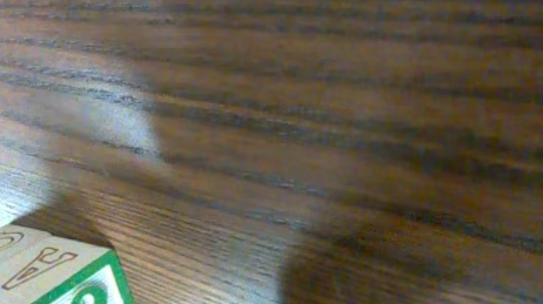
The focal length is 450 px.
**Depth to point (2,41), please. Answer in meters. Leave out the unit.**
0.117

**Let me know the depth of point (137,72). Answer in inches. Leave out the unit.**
3.7

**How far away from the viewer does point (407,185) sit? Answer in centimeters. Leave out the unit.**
7.0

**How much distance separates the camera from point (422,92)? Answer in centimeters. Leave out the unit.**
6.4

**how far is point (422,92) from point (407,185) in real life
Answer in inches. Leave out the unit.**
0.6

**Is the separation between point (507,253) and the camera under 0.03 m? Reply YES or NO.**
NO

